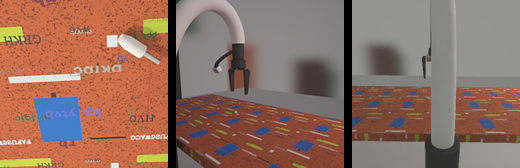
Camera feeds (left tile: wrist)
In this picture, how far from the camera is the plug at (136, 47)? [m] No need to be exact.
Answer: ~0.21 m.
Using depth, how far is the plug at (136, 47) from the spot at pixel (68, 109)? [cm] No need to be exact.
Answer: ~9 cm.
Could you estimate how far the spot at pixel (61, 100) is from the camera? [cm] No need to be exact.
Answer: ~26 cm.
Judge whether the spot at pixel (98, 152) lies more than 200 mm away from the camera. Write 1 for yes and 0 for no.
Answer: 1
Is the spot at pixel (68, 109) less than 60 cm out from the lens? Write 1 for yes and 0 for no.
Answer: 1
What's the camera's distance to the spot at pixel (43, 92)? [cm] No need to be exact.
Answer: ~25 cm.
